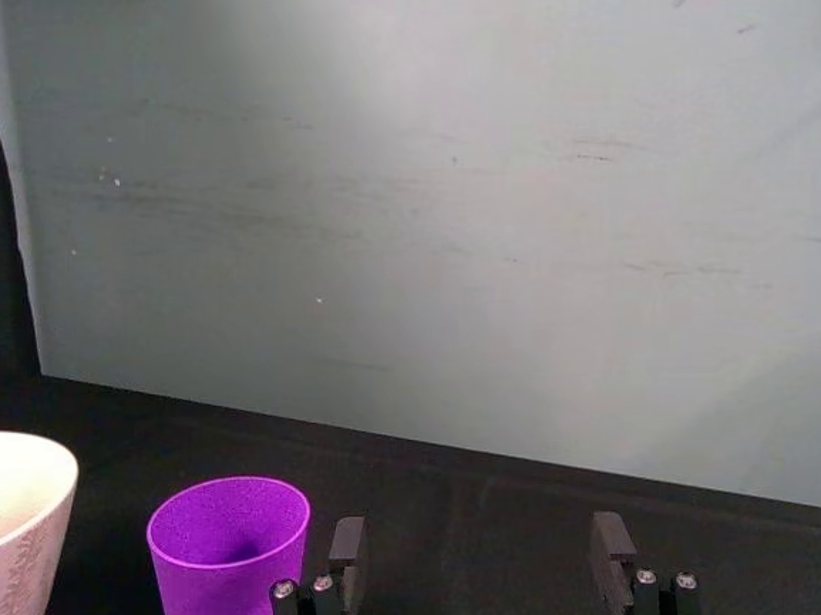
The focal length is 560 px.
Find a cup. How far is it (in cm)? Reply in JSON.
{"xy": [224, 538], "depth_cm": 26.0}
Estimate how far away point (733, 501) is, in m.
0.43
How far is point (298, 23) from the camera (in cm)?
71.3
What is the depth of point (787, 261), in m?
0.67
